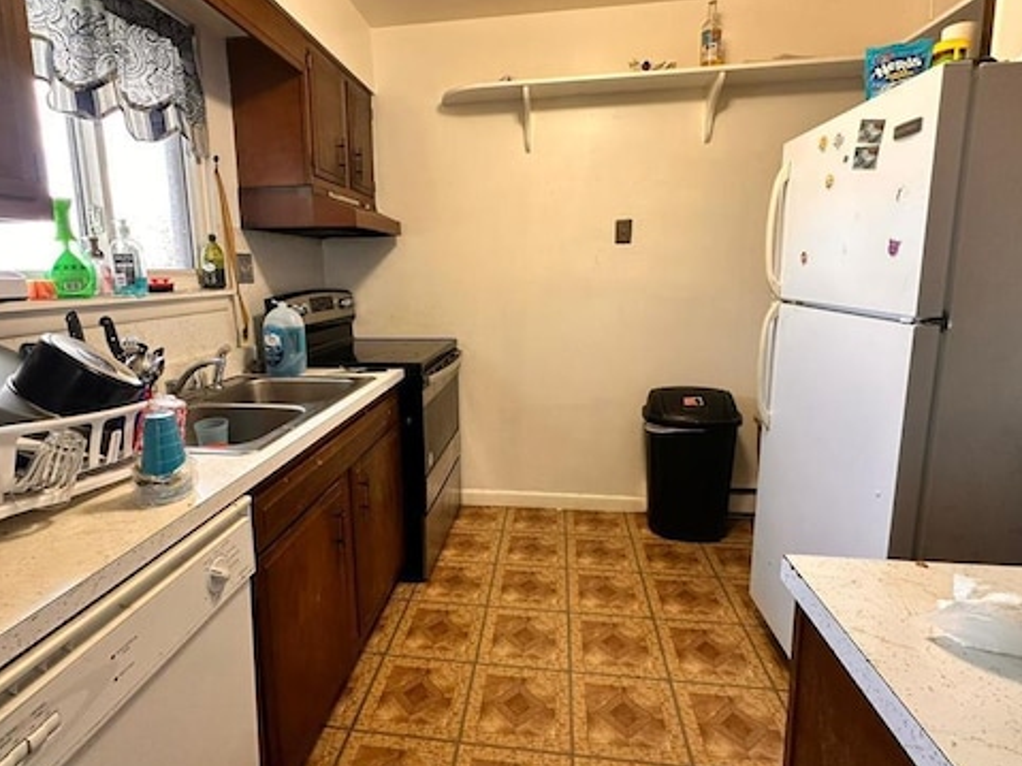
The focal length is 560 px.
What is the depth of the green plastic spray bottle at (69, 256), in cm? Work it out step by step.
Edges: (54, 198), (90, 297)
Physical size ~ 26.1 cm
Apparent size = sqrt((90 - 54)**2 + (297 - 198)**2) = 105 px
Distance = focal length * physical size / apparent size = 560 * 26.1 / 105 = 139.2 cm
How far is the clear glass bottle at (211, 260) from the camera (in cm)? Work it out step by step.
Edges: (210, 233), (213, 288)
Physical size ~ 19.3 cm
Apparent size = sqrt((213 - 210)**2 + (288 - 233)**2) = 55 px
Distance = focal length * physical size / apparent size = 560 * 19.3 / 55 = 196.5 cm
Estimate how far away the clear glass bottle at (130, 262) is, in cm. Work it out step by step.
Edges: (124, 219), (133, 296)
Physical size ~ 21.9 cm
Apparent size = sqrt((133 - 124)**2 + (296 - 219)**2) = 78 px
Distance = focal length * physical size / apparent size = 560 * 21.9 / 78 = 157.2 cm
